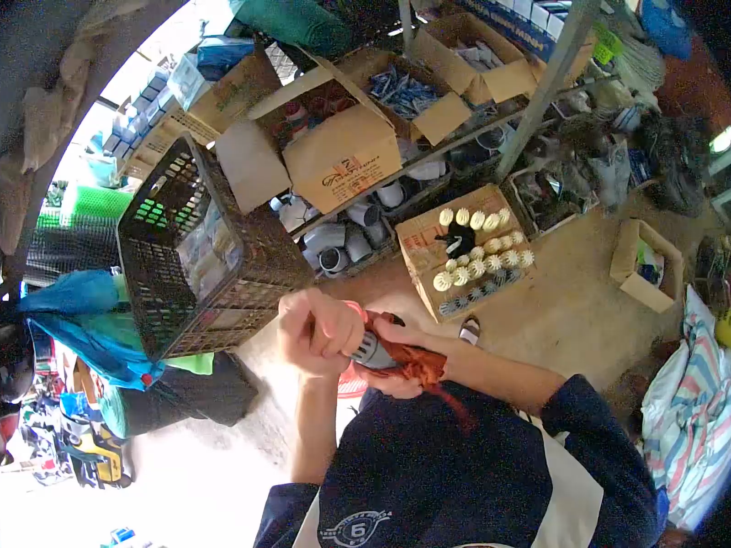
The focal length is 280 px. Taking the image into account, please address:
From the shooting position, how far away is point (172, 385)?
3.308 feet

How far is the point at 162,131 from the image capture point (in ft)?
1.946

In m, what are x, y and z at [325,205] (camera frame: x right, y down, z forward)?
(-0.090, -0.159, 0.633)

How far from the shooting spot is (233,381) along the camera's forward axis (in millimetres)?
1371

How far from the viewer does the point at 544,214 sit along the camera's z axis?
111.1cm

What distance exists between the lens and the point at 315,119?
542 millimetres

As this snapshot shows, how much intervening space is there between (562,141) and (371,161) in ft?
3.624

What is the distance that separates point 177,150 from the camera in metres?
0.523

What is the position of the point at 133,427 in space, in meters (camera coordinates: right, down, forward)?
(-1.060, 0.720, 0.813)

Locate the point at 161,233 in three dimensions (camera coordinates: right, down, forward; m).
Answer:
(-0.624, -0.130, 0.692)

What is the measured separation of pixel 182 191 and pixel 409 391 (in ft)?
2.505

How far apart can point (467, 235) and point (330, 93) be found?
0.761 meters

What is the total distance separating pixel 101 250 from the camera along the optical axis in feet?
2.967

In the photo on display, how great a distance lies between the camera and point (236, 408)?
147.1cm

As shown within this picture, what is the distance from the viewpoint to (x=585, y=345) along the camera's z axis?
132.2cm

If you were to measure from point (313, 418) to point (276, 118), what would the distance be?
0.650 metres
